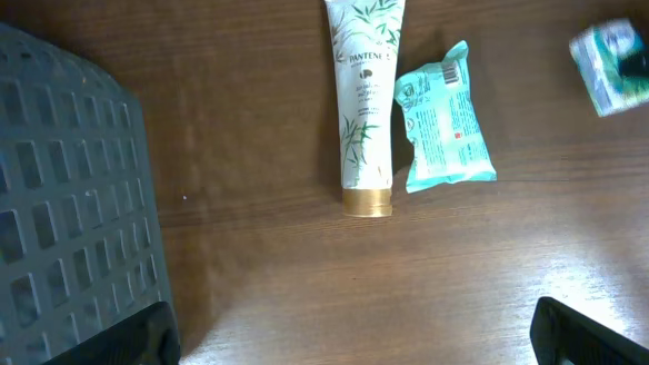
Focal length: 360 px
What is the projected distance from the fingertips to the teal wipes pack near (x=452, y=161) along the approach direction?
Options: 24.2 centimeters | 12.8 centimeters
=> 24.2 centimeters
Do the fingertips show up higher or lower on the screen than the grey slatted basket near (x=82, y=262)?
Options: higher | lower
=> lower
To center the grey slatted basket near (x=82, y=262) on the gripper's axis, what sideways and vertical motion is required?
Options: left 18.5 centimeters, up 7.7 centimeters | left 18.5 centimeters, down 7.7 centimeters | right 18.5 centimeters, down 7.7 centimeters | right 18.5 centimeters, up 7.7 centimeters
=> left 18.5 centimeters, down 7.7 centimeters
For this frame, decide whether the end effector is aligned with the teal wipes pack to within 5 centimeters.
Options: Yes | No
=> No
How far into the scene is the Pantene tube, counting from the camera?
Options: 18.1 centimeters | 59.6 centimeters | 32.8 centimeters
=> 32.8 centimeters
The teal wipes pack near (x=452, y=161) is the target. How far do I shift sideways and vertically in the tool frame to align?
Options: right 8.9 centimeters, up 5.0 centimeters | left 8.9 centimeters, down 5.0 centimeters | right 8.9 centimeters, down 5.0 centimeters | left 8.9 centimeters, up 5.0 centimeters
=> right 8.9 centimeters, down 5.0 centimeters
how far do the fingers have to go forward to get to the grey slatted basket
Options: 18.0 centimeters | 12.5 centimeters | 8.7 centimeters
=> 12.5 centimeters
